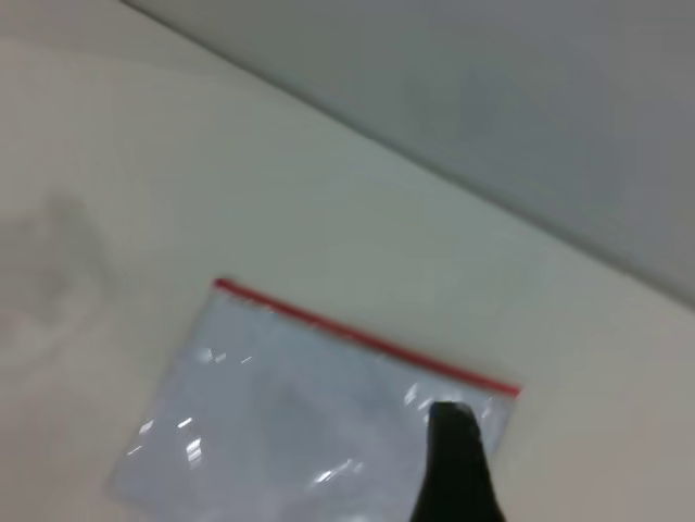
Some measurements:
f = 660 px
Of the bag near (293, 402) and the surface at (312, 91), the shallower in depth is the bag near (293, 402).
Of the surface at (122, 153) and the zipper near (358, 337), the shallower in depth is the zipper near (358, 337).
Of the surface at (333, 462) and the surface at (154, 288), the shallower in depth is the surface at (333, 462).
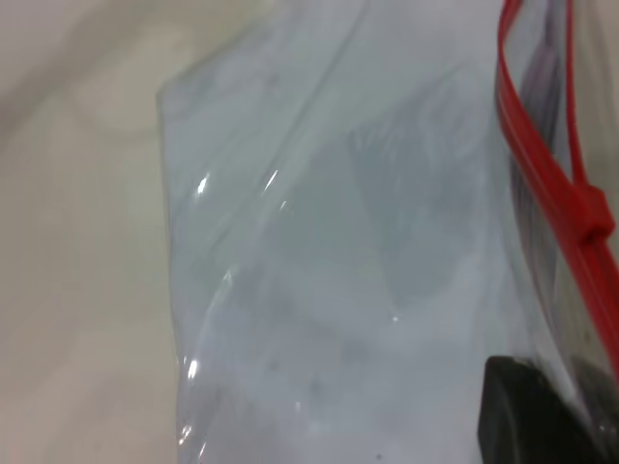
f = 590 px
Of the surface at (551, 435) and the surface at (49, 408), the shallower in depth is the surface at (551, 435).
Of the surface at (77, 291) and the surface at (137, 396), the shallower in depth is the surface at (137, 396).
